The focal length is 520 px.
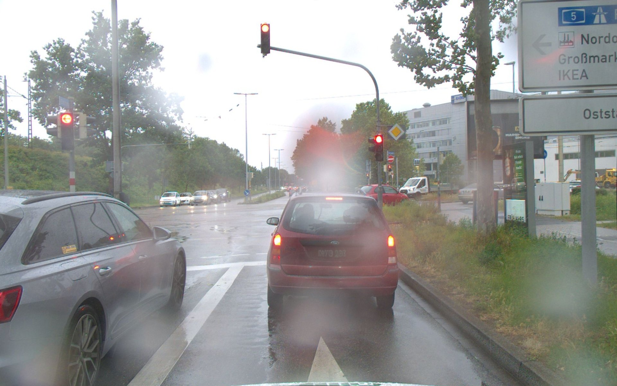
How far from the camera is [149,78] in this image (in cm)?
6791

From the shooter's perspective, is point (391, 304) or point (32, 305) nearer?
point (32, 305)

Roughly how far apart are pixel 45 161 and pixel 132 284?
64683 millimetres

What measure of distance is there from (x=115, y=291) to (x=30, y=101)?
6492 centimetres

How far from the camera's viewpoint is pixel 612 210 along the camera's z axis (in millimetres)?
19536

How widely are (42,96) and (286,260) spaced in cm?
6329

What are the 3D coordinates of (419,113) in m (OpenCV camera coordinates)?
(1.46, -1.01, 7.19)

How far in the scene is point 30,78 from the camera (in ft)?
193

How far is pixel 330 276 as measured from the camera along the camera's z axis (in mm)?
6041

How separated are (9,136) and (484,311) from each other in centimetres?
4217

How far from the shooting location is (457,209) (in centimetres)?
718

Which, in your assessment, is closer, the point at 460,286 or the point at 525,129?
the point at 525,129

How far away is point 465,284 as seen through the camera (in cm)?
746

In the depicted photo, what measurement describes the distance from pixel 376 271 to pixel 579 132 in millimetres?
3223

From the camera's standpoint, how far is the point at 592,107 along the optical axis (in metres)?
6.72

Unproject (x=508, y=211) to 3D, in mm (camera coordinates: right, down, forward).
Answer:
(2645, 283, 7024)

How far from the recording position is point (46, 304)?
10.1ft

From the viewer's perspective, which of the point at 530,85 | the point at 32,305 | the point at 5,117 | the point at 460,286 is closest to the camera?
the point at 32,305

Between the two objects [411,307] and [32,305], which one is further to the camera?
[411,307]

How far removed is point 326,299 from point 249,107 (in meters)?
45.9

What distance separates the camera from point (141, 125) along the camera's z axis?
61229 millimetres

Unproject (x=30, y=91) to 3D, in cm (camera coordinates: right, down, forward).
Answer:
(-3408, -1124, 6245)

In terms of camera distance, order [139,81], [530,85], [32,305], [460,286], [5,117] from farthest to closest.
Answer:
[139,81] → [5,117] → [460,286] → [530,85] → [32,305]
